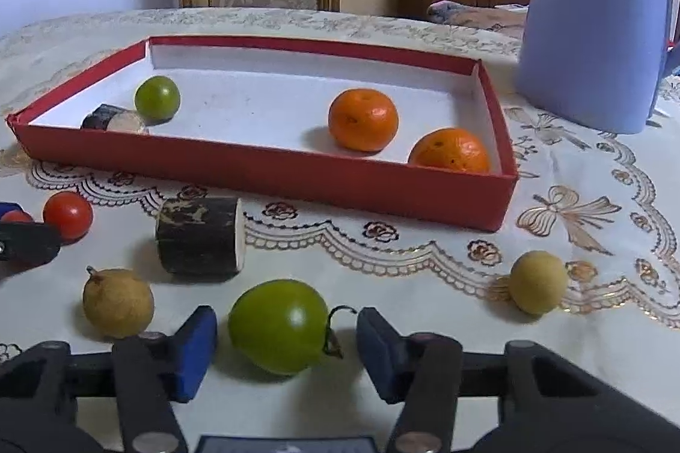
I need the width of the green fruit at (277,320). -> approximately 3.1 cm
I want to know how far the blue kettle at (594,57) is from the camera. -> approximately 30.8 cm
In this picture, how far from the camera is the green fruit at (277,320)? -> approximately 13.0 cm
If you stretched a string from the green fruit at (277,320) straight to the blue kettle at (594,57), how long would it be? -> approximately 36.3 cm
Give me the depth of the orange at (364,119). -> approximately 26.5 cm
